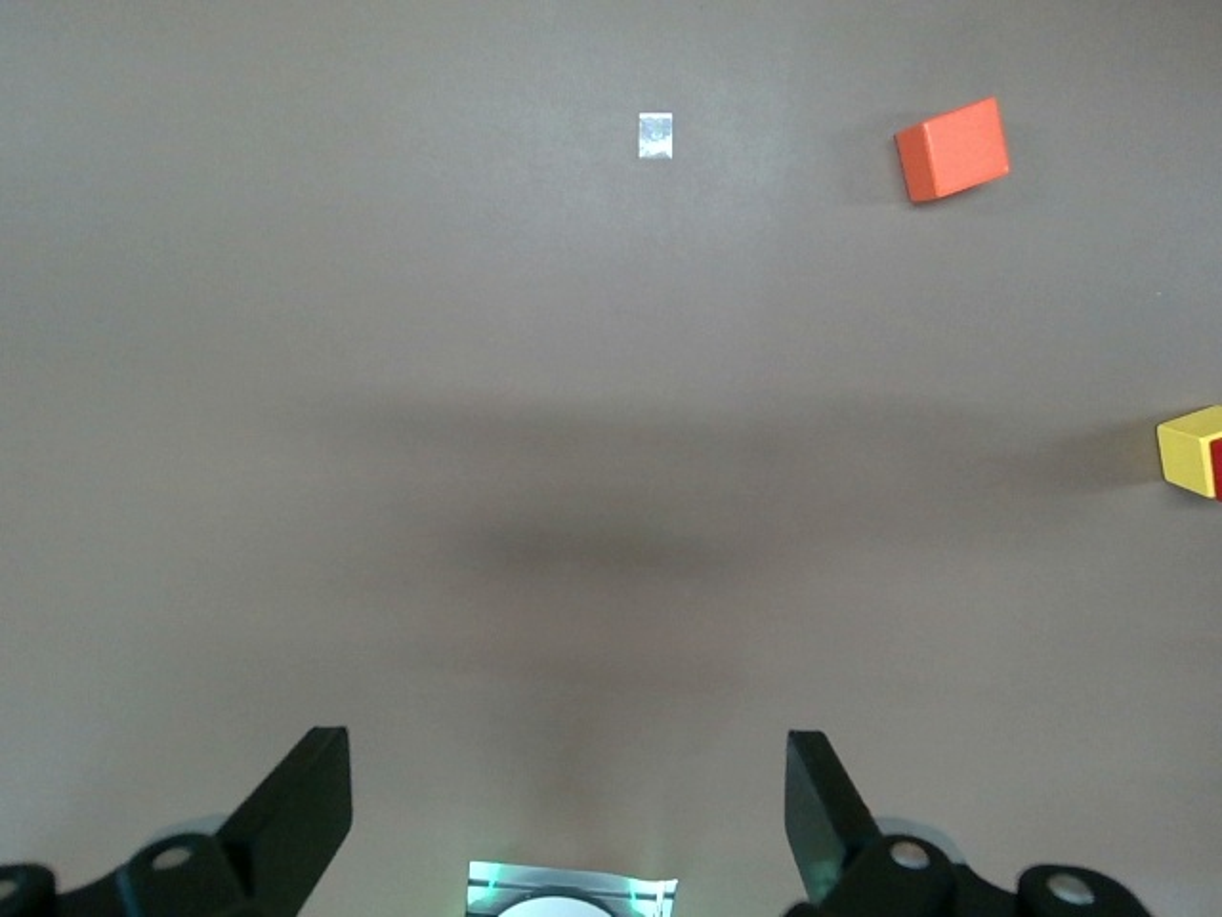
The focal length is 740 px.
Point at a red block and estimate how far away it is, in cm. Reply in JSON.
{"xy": [951, 151], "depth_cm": 47.9}
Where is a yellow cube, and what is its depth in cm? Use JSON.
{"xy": [1190, 440], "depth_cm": 54.6}
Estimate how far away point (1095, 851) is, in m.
0.678
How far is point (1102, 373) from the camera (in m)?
0.565
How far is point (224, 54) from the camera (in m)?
0.507
